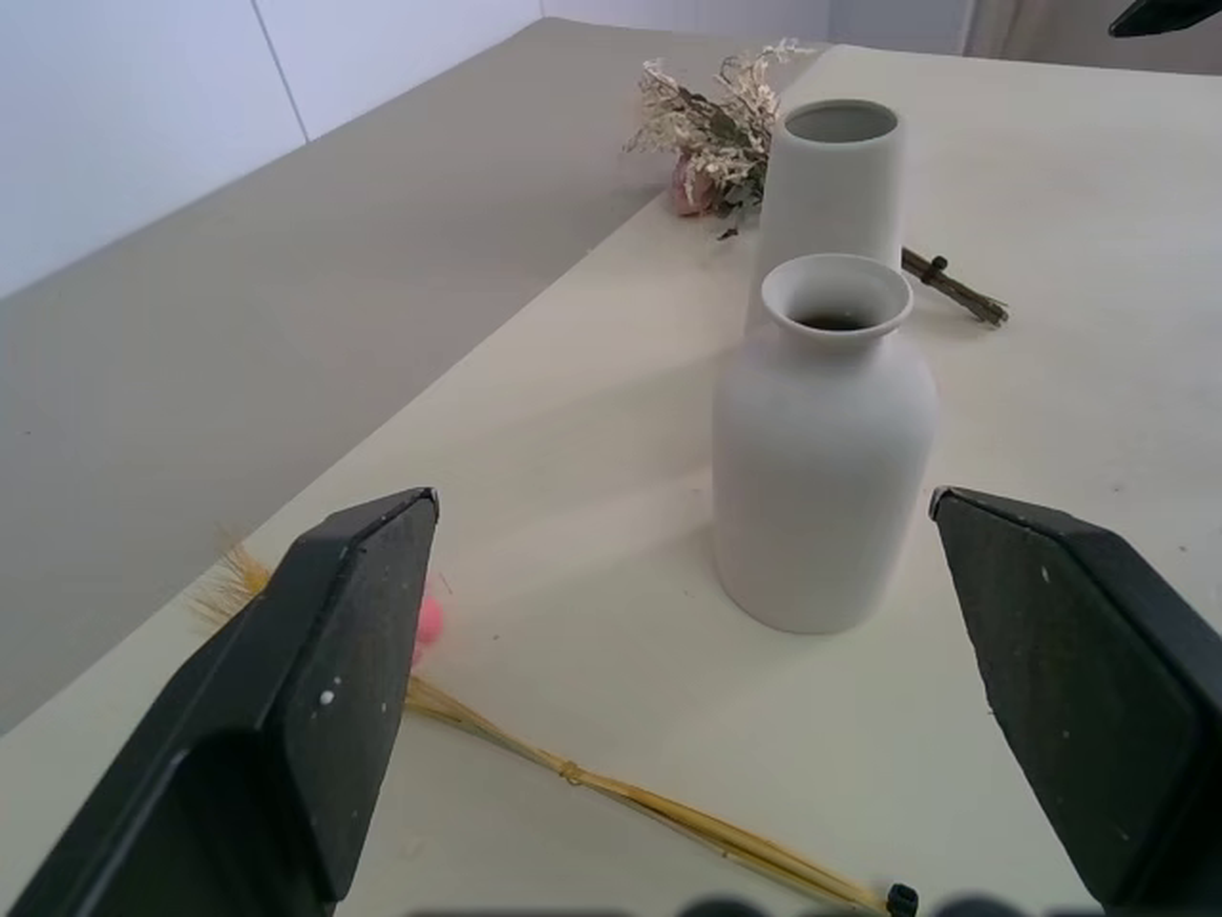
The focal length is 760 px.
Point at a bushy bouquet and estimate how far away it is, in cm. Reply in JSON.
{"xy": [711, 127], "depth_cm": 52.2}
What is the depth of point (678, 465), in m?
0.383
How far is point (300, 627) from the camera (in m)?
0.066
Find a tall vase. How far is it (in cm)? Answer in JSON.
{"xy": [837, 182], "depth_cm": 31.8}
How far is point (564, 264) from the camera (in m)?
0.541
